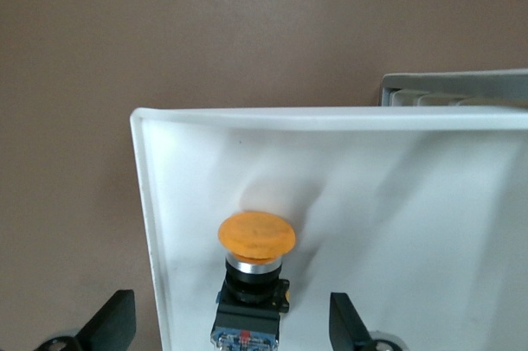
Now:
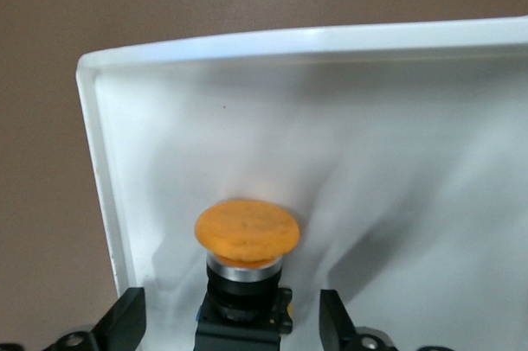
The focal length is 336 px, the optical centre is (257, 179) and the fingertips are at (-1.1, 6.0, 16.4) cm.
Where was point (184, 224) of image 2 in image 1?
[208, 227]
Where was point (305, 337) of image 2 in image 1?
[298, 315]
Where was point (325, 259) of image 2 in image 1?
[314, 256]
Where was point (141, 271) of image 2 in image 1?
[172, 263]
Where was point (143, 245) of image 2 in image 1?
[175, 244]
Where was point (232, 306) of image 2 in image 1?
[244, 291]
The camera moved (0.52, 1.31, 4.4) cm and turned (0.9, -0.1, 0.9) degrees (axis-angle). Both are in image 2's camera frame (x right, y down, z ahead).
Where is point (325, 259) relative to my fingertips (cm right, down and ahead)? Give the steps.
Same point in image 1: (314, 256)
Lens distortion: small
Without the rotation = (314, 256) rotated by (-0.9, 0.1, -0.9) degrees = (316, 261)
Parallax in x = 316 - 325 = -9 px, too small to triangulate
Depth: about 14.7 cm
Right of the camera = (x - centre x) * depth / focal length = (325 - 257) * 14.7 / 336 = 3.0 cm
Down from the camera = (y - centre y) * depth / focal length = (259 - 179) * 14.7 / 336 = 3.5 cm
Offset = (right, down, depth) - fingertips = (3.0, 3.5, 14.7) - (-1.1, 6.0, 16.4) = (4.1, -2.5, -1.7) cm
Between the fingers? no
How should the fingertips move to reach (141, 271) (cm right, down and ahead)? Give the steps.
Same point in image 1: (172, 263)
Lens distortion: small
Without the rotation = (172, 263) rotated by (-0.9, 0.1, -0.9) degrees = (174, 270)
Parallax in x = 174 - 141 = 33 px
Pixels from centre = 174 - 257 = -83 px
Depth = (focal length * move right - pixels from centre * move ahead) / parallax = (336 * 0.52 - (-83) * 4.4) / 33 = (174.72 - (-365.2)) / 33 = 539.92 / 33 = 16.4 cm
Right of the camera = (x - centre x) * depth / focal length = (141 - 257) * 16.4 / 336 = -5.7 cm
Down from the camera = (y - centre y) * depth / focal length = (271 - 179) * 16.4 / 336 = 4.5 cm
Offset = (right, down, depth) - fingertips = (-5.7, 4.5, 16.4) - (-1.1, 6.0, 16.4) = (-4.6, -1.5, 0.0) cm
Between the fingers? maybe
